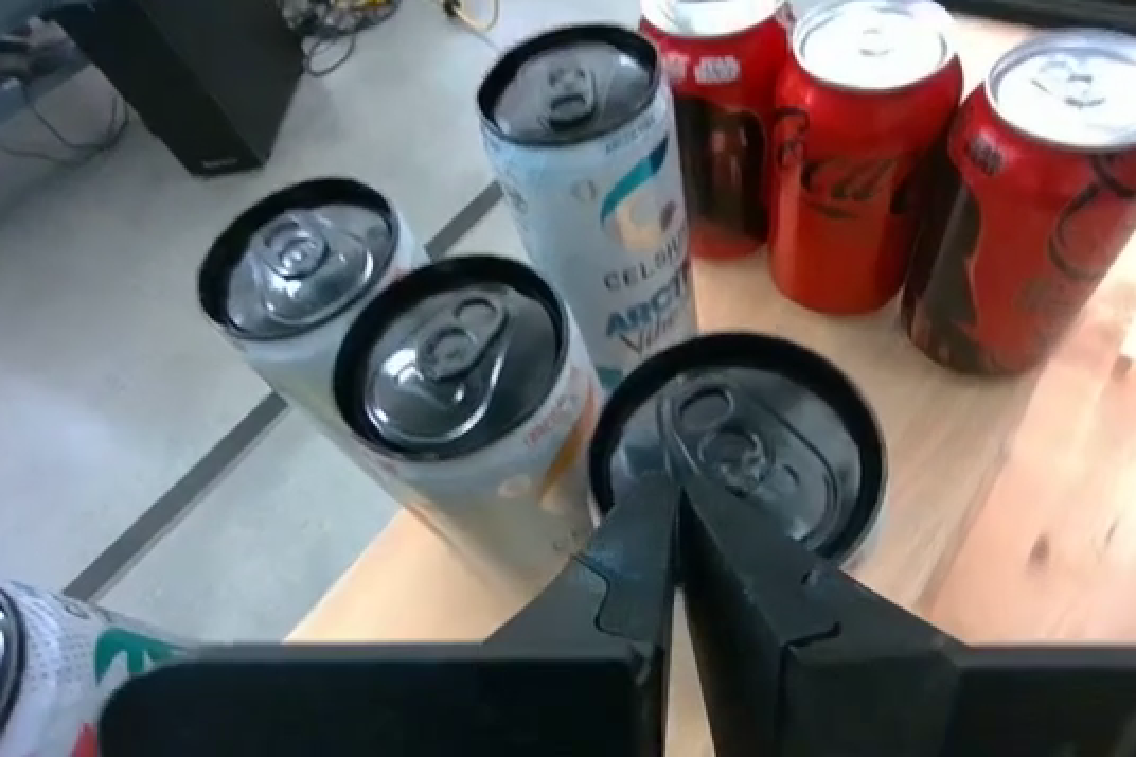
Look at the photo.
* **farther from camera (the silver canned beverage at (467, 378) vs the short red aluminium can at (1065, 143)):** short red aluminium can
